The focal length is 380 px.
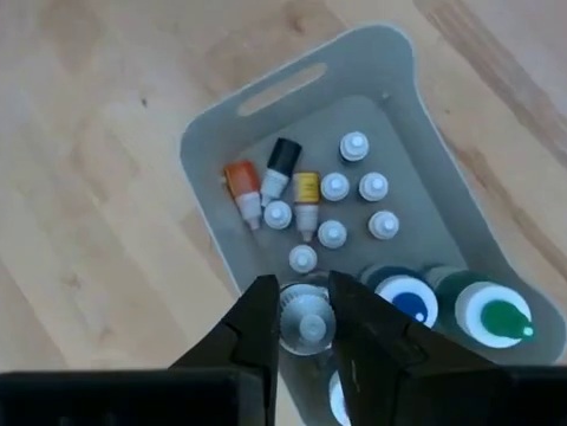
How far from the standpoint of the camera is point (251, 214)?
263mm

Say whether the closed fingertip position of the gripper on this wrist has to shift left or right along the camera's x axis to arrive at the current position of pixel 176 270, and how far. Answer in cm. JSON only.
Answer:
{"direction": "left", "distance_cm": 8.6}

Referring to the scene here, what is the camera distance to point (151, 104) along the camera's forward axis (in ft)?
0.973

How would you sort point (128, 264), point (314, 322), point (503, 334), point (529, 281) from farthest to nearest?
point (128, 264) → point (529, 281) → point (503, 334) → point (314, 322)

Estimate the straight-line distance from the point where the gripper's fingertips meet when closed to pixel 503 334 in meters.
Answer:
0.109

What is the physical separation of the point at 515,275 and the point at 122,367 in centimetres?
27.3

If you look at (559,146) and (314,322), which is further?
(559,146)

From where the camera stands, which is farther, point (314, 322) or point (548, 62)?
point (548, 62)

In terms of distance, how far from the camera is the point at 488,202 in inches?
10.46

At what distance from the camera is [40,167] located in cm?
30.4

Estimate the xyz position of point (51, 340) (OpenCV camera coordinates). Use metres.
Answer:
(-0.186, 0.102, 0.294)

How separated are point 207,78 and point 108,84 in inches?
3.28

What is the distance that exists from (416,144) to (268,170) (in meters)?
0.097

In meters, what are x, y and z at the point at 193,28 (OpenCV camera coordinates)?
(-0.071, -0.144, 0.297)

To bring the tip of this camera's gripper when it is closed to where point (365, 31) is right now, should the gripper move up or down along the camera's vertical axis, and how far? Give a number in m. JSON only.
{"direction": "up", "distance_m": 0.115}

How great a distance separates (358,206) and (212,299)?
0.127 meters

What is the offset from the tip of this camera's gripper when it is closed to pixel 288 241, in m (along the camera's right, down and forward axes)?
(-0.001, 0.000, 0.165)

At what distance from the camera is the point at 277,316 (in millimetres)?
78

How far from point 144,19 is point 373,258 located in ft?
0.844

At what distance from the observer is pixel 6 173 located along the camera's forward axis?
1.008 ft

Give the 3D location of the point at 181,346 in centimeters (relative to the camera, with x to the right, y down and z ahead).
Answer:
(-7.7, 10.0, 28.2)

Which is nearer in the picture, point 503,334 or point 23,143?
point 503,334

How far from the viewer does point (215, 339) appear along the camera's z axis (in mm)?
67

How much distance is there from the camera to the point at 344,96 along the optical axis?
0.905 feet

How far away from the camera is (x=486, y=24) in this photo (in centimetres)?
27.3

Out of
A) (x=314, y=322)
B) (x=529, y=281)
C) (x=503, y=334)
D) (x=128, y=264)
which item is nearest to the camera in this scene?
(x=314, y=322)

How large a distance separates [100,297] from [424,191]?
0.255 meters
